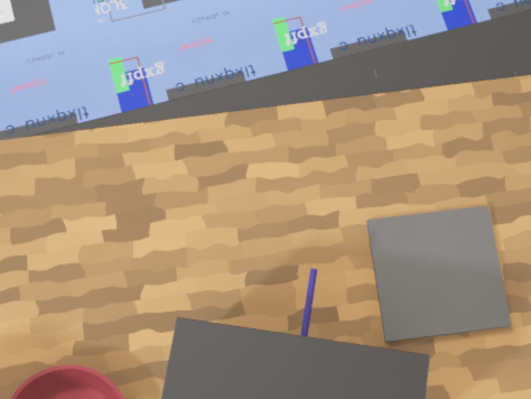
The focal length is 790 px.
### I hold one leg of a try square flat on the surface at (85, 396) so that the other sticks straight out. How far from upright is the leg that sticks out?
0 deg

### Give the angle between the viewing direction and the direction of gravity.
19 deg

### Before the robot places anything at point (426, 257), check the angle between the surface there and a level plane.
0 deg

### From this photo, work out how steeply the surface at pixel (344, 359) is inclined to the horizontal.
0 deg

